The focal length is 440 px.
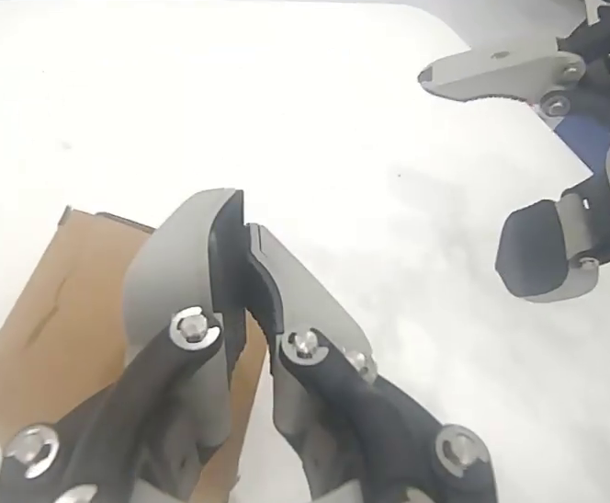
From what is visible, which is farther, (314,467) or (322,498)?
(314,467)

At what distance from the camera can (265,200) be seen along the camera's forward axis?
31.3cm

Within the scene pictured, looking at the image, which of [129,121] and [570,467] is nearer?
[570,467]

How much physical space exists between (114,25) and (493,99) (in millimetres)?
392

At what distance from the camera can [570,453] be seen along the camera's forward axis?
0.920 ft

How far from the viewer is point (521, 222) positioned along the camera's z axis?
0.850ft

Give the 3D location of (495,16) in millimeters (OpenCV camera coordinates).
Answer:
(995, -1225, 2326)

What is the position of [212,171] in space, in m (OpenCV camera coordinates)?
(-0.067, -0.058, 0.312)

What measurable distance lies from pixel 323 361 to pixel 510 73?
138 millimetres

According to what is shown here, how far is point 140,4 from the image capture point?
38.7 centimetres

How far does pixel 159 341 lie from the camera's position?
85 millimetres

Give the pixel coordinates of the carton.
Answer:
(66,317)

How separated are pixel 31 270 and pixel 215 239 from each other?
17.5 centimetres

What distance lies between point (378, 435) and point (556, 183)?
0.43 m

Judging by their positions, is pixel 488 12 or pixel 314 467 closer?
pixel 314 467

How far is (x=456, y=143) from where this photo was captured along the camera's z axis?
1.383ft

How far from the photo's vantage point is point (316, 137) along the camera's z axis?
1.202 feet

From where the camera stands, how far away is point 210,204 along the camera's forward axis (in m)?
0.12
